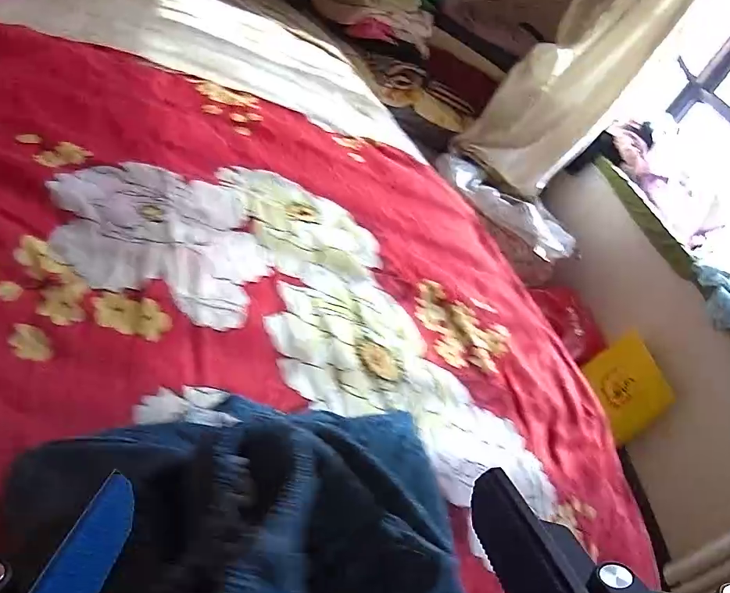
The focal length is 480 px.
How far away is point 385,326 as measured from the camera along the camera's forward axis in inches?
15.08

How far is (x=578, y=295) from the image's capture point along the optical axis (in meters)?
1.737

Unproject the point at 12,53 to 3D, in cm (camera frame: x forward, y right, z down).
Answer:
(34.9, -34.3, -26.6)

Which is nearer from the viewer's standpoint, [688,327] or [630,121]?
[688,327]

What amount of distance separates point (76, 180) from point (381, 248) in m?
0.281

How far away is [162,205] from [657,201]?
1.994m

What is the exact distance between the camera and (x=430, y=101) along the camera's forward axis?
64.78 inches

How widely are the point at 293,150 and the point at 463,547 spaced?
17.11 inches

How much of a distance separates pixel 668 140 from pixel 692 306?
38.47 inches

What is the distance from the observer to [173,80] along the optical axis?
0.508 metres

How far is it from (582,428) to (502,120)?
4.938 ft

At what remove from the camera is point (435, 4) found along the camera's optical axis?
1592 millimetres

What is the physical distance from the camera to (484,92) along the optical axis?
1721mm

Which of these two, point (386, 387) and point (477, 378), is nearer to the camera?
point (386, 387)

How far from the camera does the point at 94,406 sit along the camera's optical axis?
0.198 m

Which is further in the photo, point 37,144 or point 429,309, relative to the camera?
point 429,309

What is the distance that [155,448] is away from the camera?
0.520ft

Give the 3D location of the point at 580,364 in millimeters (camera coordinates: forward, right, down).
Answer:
(1542, 751, 214)

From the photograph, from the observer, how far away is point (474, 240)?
0.647m

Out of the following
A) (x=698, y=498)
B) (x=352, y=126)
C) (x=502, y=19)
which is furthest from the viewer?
(x=502, y=19)

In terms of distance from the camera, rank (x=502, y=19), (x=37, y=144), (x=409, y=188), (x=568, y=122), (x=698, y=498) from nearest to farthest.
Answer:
1. (x=37, y=144)
2. (x=409, y=188)
3. (x=698, y=498)
4. (x=568, y=122)
5. (x=502, y=19)

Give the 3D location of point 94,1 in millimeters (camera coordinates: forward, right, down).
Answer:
(652, -458, -558)

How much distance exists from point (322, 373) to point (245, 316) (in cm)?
6.1
